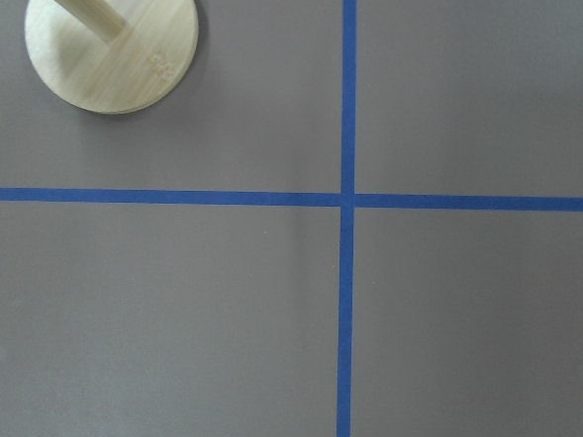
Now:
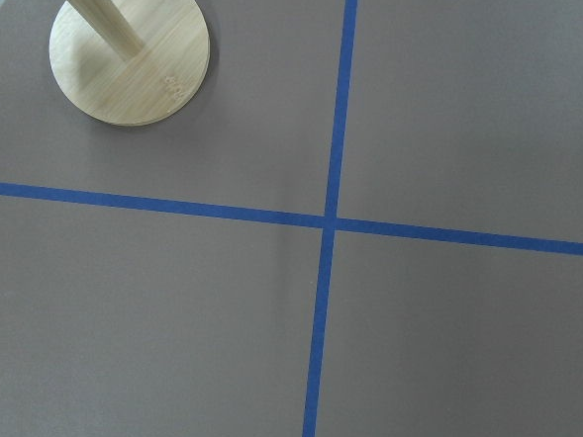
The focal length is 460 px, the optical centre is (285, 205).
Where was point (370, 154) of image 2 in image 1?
[387, 119]
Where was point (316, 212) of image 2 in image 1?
[331, 189]
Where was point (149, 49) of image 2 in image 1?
[132, 27]
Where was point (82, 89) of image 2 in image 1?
[65, 78]
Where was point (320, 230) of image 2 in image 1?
[337, 209]
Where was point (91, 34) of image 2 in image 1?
[68, 17]
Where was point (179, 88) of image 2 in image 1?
[168, 66]
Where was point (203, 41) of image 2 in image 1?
[188, 10]
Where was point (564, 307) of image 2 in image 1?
out of view
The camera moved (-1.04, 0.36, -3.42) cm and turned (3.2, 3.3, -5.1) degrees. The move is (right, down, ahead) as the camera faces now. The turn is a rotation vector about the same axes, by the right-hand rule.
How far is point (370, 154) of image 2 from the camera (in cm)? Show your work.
In image 1: (387, 119)
Lens distortion: small
With the camera's turn undone = (387, 119) rotated by (-3.2, -3.3, 5.1) degrees = (365, 154)
Disparity in x = 365 − 370 = -5 px, too small to triangulate
Depth by eye ≈ 37.2 cm
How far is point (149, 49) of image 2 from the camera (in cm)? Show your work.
In image 1: (132, 27)
Lens distortion: small
With the camera's turn undone = (132, 27) rotated by (-3.2, -3.3, 5.1) degrees = (121, 39)
Disparity in x = 121 − 149 = -28 px
Pixels from centre = 121 − 285 = -164 px
Depth = (focal length × move right − pixels from centre × move ahead) / disparity = (460 × (-1.04) − (-164) × (-3.42)) / (-28) = (-478.4 − 560.88) / (-28) = -1039.28 / (-28) = 37.1 cm
